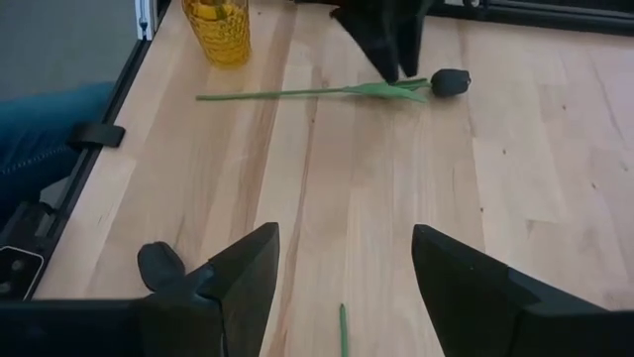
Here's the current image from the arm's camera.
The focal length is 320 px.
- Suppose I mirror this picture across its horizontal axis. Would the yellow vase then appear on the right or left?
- left
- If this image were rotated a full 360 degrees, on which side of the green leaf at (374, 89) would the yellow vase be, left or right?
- left
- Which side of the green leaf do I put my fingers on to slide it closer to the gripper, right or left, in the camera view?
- right
